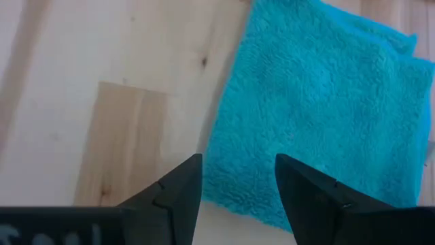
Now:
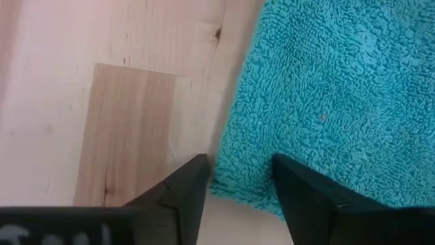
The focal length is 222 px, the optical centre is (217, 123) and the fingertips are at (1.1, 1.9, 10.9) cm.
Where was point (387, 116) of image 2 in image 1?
[339, 135]
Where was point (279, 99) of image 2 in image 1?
[253, 118]
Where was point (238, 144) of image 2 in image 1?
[218, 154]
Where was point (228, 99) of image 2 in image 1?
[211, 117]
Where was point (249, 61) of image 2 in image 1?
[228, 87]
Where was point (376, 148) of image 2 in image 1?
[332, 160]
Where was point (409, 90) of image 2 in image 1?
[355, 114]
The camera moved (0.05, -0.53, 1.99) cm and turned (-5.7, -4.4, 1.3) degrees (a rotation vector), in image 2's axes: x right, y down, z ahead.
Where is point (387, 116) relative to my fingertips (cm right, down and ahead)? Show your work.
Same point in image 1: (339, 135)
Lens distortion: small
Corrected for the turn = (339, 135) rotated by (5.7, 4.4, -1.3) degrees = (362, 110)
Shift in x = 362 - 387 = -25 px
Pixels from centre = 362 - 217 = 145 px
Depth = (focal length * move right - pixels from centre * move ahead) / shift = (222 * 0.05 - 145 * 1.99) / (-25) = (11.1 - 288.55) / (-25) = -277.45 / (-25) = 11.1 cm
Right of the camera = (x - centre x) * depth / focal length = (387 - 217) * 11.1 / 222 = 8.5 cm
Down from the camera = (y - centre y) * depth / focal length = (116 - 123) * 11.1 / 222 = -0.4 cm
From the fingertips = (right, down, depth) - fingertips = (8.5, -0.4, 11.1) - (1.1, 1.9, 10.9) = (7.4, -2.3, 0.2) cm
Between the fingers? no
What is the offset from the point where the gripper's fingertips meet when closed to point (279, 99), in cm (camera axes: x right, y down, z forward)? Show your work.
Same point in image 1: (253, 118)
Lens distortion: small
Corrected for the turn = (253, 118) rotated by (5.7, 4.4, -1.3) degrees = (271, 94)
Shift in x = 271 - 279 = -8 px, too small to triangulate
Depth by eye ≈ 10.2 cm
Right of the camera = (x - centre x) * depth / focal length = (279 - 217) * 10.2 / 222 = 2.8 cm
Down from the camera = (y - centre y) * depth / focal length = (99 - 123) * 10.2 / 222 = -1.1 cm
From the fingertips = (right, down, depth) - fingertips = (2.8, -1.1, 10.2) - (1.1, 1.9, 10.9) = (1.7, -3.0, -0.7) cm
Between the fingers? no
